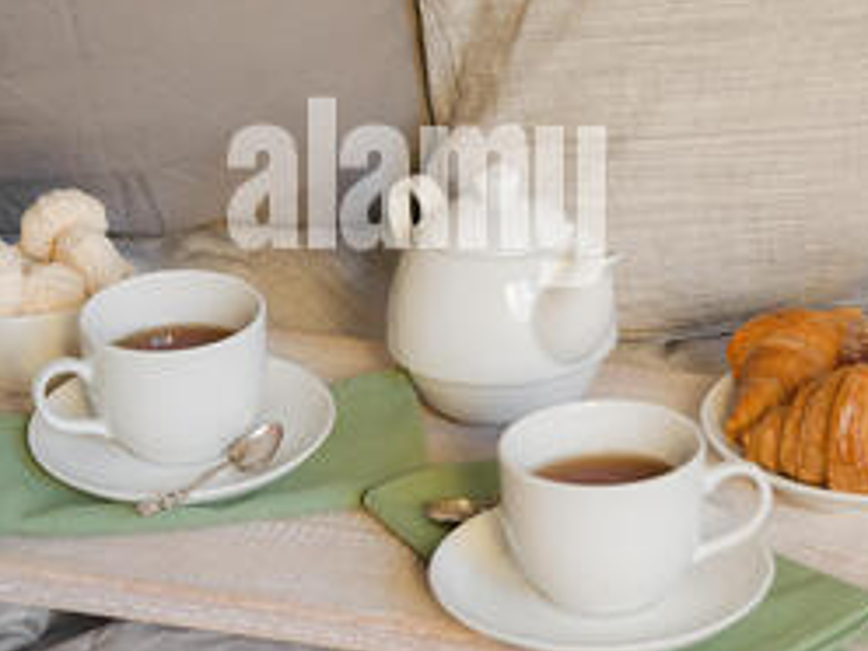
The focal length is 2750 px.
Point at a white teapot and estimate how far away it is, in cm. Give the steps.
Position in the image: (495, 299)
Opposite edges: (425, 176), (551, 404)
Apparent size = √((551 − 425)² + (404 − 176)²) = 260 px
True size ≈ 13.0 cm
Distance from the camera = focal length × true size ÷ apparent size = 2750 × 13.0 ÷ 260 = 137.5 cm
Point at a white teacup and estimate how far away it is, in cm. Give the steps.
Position in the image: (614, 516)
Opposite edges: (502, 495), (764, 516)
Apparent size = √((764 − 502)² + (516 − 495)²) = 263 px
True size ≈ 11.5 cm
Distance from the camera = focal length × true size ÷ apparent size = 2750 × 11.5 ÷ 263 = 120.2 cm
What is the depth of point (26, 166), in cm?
167.5
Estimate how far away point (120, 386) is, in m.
1.330
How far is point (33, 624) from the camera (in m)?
1.349
